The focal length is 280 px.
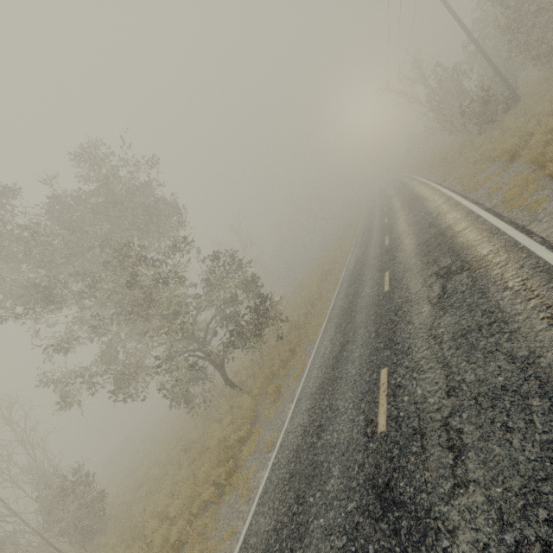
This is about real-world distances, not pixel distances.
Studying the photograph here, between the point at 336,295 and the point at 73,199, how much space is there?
43.9 feet

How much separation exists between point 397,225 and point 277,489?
1476 centimetres

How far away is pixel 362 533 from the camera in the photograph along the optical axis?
3.69 m

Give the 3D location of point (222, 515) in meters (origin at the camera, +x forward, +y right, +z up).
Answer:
(7.24, -1.41, -6.25)

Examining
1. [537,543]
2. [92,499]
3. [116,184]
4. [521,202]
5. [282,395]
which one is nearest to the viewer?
[537,543]

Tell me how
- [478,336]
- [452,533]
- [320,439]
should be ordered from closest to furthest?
[452,533], [478,336], [320,439]

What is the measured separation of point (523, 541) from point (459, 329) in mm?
3412

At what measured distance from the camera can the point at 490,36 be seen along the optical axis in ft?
69.3

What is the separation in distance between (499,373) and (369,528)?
2.80 meters

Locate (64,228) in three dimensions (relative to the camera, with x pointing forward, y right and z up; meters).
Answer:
(11.43, -8.77, 1.98)

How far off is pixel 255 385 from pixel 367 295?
6.97 metres

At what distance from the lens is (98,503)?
49.5 ft

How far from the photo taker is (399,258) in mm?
11328

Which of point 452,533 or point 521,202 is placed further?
point 521,202

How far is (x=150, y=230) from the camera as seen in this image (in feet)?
45.7

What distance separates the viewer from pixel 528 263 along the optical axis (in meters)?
5.44

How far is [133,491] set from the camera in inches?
619

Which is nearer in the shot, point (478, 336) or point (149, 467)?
point (478, 336)

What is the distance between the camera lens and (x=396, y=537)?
334 centimetres

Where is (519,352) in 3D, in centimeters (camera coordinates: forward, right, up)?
(403, 355, -111)

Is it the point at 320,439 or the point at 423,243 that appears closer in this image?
the point at 320,439
